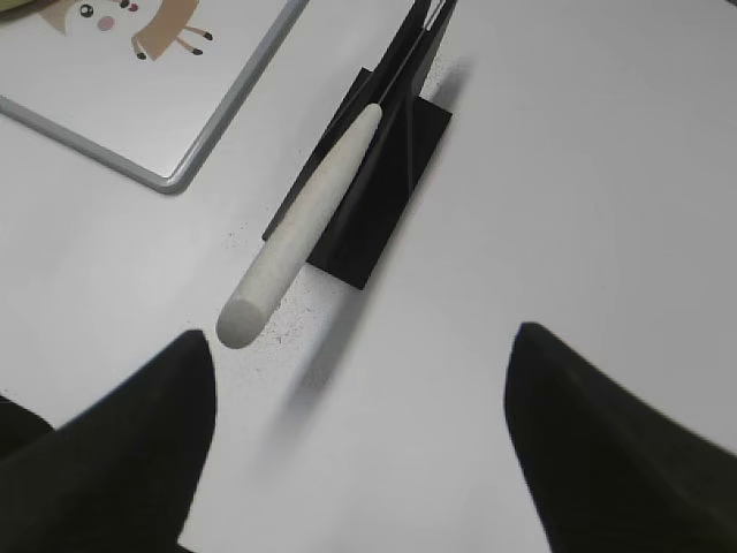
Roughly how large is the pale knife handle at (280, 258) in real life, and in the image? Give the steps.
Real span ≈ 13.0 cm
Edges: (225, 345), (379, 106)
Span in pixels = √((379 - 225)² + (345 - 106)²) = 284 px
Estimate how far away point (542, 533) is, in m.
0.358
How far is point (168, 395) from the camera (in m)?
0.093
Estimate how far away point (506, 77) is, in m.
0.443
